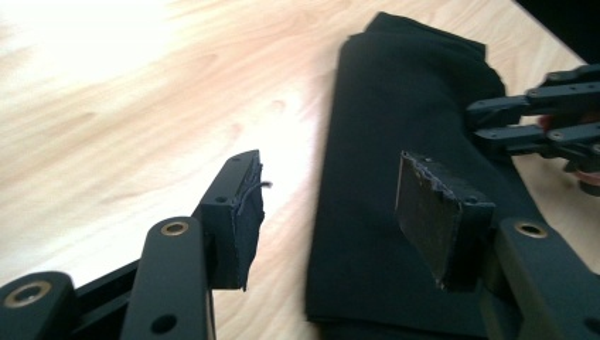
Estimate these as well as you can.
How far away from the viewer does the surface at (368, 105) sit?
0.231 metres
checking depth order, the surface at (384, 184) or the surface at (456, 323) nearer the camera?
The surface at (456, 323)
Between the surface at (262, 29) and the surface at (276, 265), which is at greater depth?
The surface at (262, 29)
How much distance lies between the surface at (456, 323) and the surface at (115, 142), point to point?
0.236 metres
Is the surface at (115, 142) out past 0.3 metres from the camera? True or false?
False
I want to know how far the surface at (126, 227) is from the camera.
0.179 metres
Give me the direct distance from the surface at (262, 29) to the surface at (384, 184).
0.173 metres
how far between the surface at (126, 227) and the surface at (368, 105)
0.181 metres
